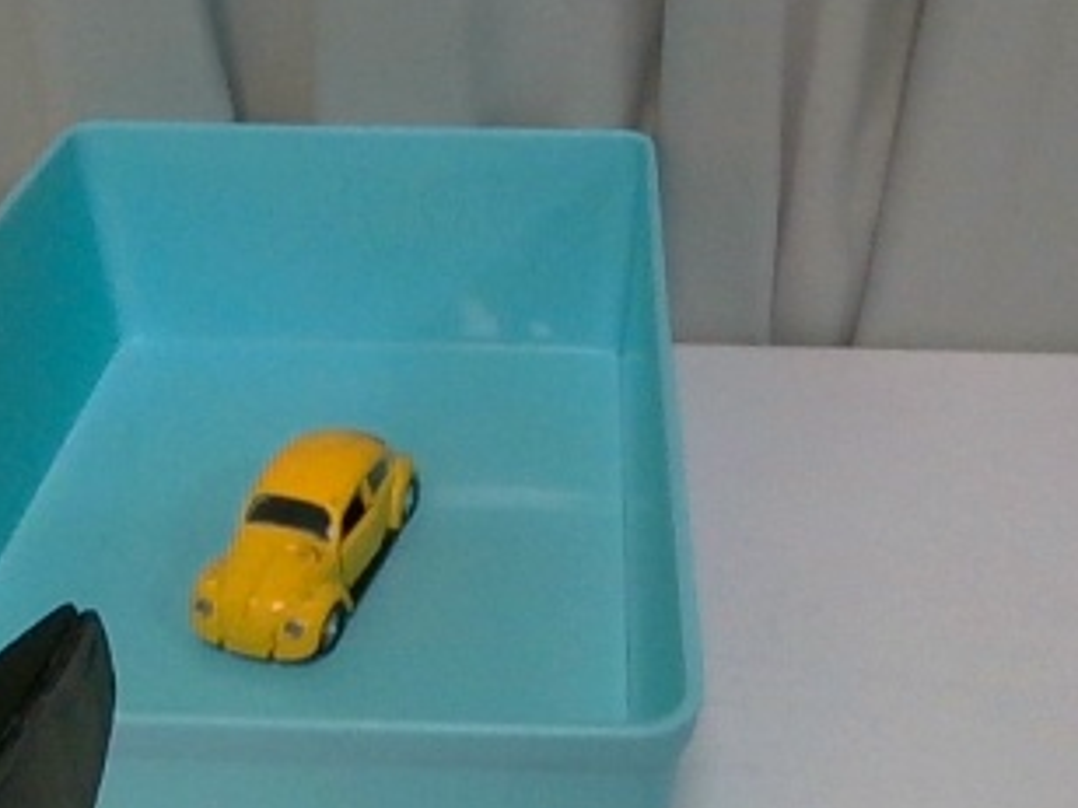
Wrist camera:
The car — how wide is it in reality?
About 4.7 centimeters.

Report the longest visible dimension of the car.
About 8.1 centimeters.

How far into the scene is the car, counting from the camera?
About 43.6 centimeters.

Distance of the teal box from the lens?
About 59.0 centimeters.

